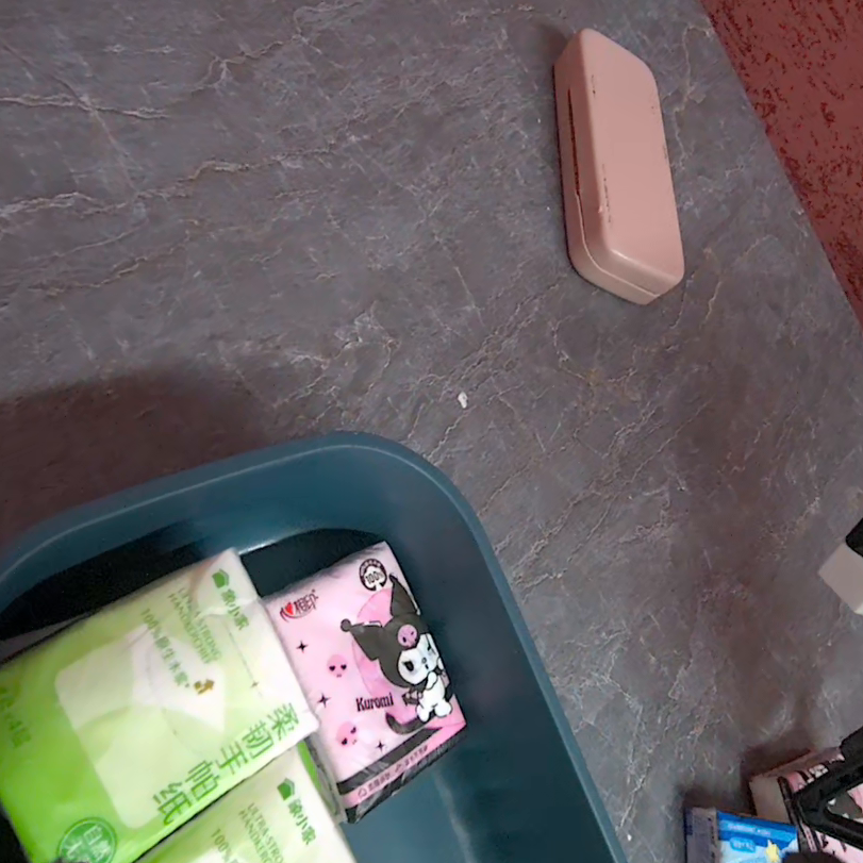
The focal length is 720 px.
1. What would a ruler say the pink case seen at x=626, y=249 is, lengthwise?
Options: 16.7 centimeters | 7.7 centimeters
16.7 centimeters
